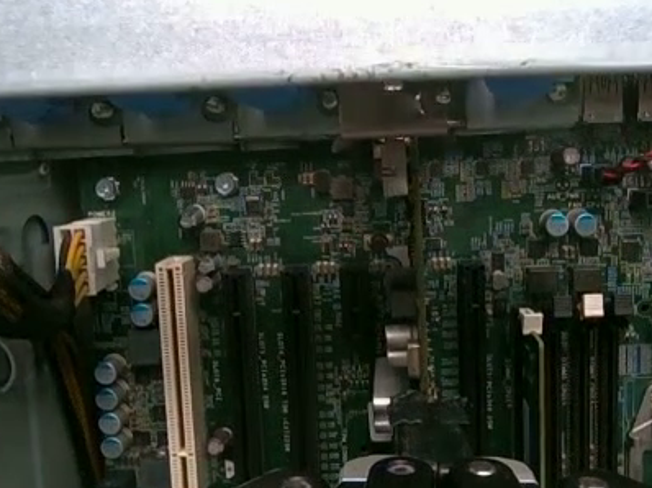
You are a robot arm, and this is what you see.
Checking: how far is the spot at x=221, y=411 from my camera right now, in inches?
~9.5 inches.
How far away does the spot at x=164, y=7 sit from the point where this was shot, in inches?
~2.9 inches.
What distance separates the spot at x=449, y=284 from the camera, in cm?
~22.7 centimetres.
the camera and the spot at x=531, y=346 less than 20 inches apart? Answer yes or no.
Yes.
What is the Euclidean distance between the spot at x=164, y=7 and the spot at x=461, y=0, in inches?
~1.3 inches.
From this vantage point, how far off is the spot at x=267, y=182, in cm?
~22.8 centimetres.
